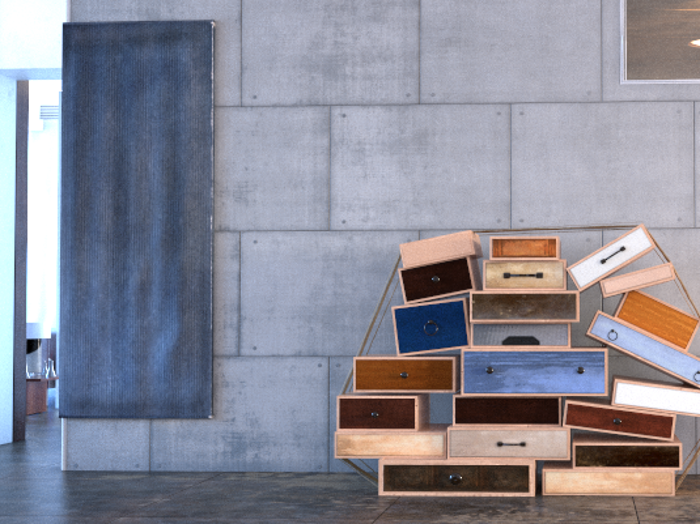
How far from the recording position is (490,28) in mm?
6364

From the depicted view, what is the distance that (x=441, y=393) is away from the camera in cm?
633

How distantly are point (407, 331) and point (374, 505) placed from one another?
889 millimetres

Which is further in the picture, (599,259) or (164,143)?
(164,143)

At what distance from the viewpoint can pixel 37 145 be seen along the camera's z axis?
1709 cm

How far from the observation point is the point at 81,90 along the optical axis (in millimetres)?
6764

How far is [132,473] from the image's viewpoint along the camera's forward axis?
653cm

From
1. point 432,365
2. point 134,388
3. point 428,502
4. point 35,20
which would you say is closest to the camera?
point 428,502

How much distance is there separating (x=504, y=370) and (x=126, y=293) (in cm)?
229

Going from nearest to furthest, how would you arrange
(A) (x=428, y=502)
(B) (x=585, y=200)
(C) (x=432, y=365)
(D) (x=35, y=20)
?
(A) (x=428, y=502) < (C) (x=432, y=365) < (B) (x=585, y=200) < (D) (x=35, y=20)

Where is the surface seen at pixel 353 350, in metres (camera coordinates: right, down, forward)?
(0.03, 0.49, 6.43)

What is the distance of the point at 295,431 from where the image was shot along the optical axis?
648 cm

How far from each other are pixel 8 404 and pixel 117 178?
235 centimetres

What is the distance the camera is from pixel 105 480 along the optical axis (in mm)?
6296

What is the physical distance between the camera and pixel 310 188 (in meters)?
6.52

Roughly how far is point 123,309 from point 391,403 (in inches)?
70.6

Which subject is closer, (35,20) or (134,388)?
(134,388)

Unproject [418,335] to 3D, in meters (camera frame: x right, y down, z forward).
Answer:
(0.33, 0.36, 5.68)

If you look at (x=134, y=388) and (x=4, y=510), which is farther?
(x=134, y=388)

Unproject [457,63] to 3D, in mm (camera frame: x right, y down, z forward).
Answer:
(591, -1096, 6392)

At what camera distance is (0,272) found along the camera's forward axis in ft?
26.9

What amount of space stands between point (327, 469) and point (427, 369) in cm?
110

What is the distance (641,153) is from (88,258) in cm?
312
